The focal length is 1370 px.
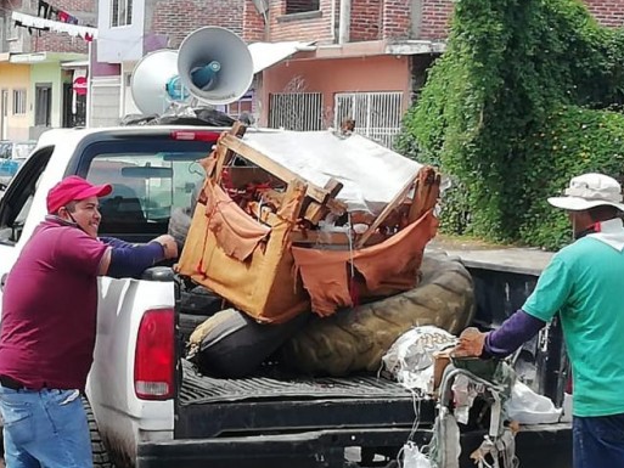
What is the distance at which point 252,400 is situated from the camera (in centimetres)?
556

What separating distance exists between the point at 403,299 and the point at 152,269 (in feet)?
4.09

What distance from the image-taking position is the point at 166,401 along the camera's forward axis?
5348mm

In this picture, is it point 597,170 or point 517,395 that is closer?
point 517,395

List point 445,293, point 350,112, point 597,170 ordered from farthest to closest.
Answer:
1. point 350,112
2. point 597,170
3. point 445,293

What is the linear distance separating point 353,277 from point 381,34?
922 inches

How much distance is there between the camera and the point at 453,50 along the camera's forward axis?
23.0 metres

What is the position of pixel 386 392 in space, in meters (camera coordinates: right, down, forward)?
(0.31, 0.66, 5.75)

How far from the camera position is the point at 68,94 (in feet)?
169

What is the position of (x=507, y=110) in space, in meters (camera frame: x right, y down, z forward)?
(3.19, -2.02, 22.59)

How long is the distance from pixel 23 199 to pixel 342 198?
2.33 meters

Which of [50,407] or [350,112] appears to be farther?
[350,112]

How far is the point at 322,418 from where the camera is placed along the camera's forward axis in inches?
219

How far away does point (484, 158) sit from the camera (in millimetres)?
22889

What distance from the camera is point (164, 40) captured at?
3909cm

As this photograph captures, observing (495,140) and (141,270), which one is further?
(495,140)

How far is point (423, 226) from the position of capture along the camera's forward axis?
20.3 ft

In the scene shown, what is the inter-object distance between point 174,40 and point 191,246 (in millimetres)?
33980

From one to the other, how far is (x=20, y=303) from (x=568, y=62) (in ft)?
63.0

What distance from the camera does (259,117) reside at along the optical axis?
108 feet

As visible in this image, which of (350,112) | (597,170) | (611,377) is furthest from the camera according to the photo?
(350,112)

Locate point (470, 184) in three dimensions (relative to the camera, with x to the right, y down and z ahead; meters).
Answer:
(2.67, -0.84, 23.32)

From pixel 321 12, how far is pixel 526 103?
28.6ft
